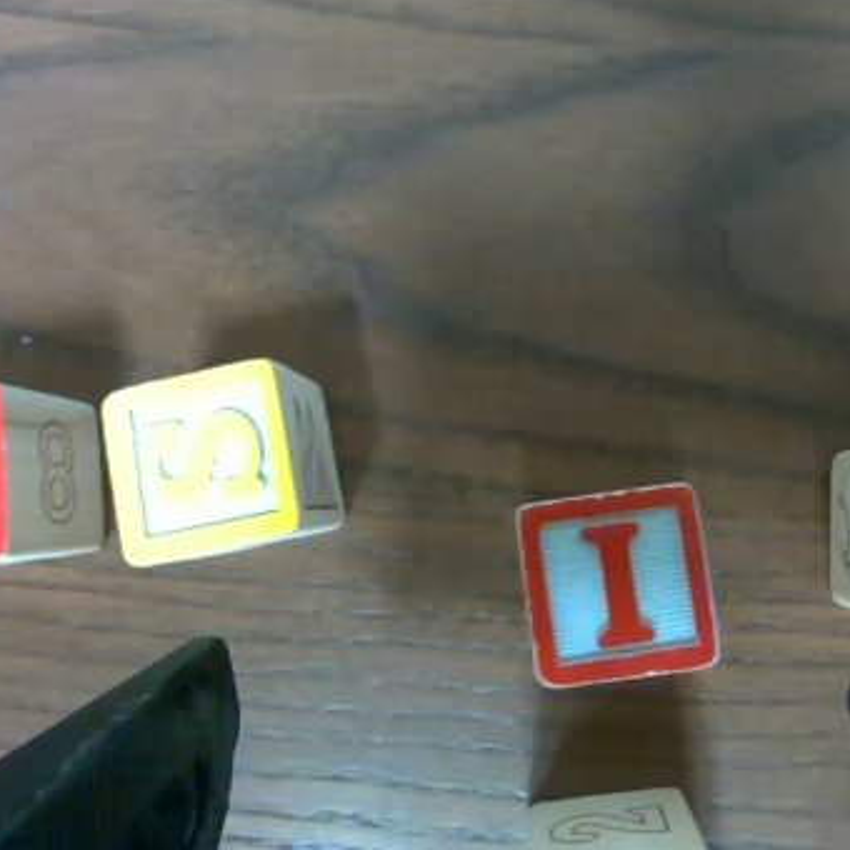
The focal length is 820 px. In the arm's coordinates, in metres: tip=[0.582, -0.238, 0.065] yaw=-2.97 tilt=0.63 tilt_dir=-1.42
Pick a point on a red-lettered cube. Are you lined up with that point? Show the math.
Red-lettered cube: at (613, 546)
Where the gripper would land if it went straight down: (529, 649)
Offset right in the picture ≈ 0.014 m
Offset up in the picture ≈ 0.016 m
Picture right, in the arm's axes = (cos(yaw), sin(yaw)) = (cos(-2.97), sin(-2.97)) = (-0.985, -0.171)
Picture up, in the arm's axes = (-sin(yaw), cos(yaw)) = (0.171, -0.985)
Move = offset right × picture right + offset up × picture up = 0.014 × (-0.985, -0.171) + 0.016 × (0.171, -0.985) = (-0.011, -0.018) m
Goal = tip + move = (0.582, -0.238) + (-0.011, -0.018) = (0.571, -0.256) m
Distance to move = √((-0.011)² + (-0.018)²) = 0.021 m
Lined up (within 0.02 m)? 0.021 ≥ 0.02, so no
